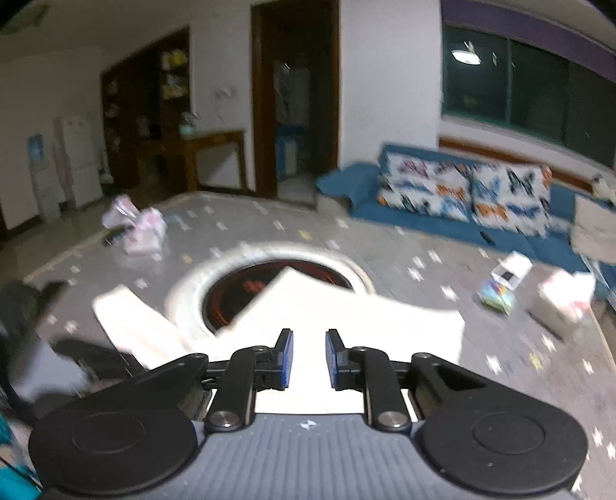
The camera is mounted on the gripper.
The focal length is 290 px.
Query: Report the depth value at the pink bag near column 143, row 231. Round it.
Result: 53 cm
Query: How far off is the garment near column 347, row 323 from the pink bag near column 143, row 231? Round it.
Result: 46 cm
Query: Which one is farther, camera-wise: the garment near column 347, row 323 or the spot at column 242, row 45?
Result: the spot at column 242, row 45
Query: Estimate depth: the spot at column 513, row 84. Round it.
Result: 174 cm
Query: Looking at this photo, is the spot at column 539, row 209 farther from the camera than the spot at column 82, row 120?
Result: no
Query: From this vantage point, how far off is the spot at column 521, row 234? Round it.
Result: 146 cm
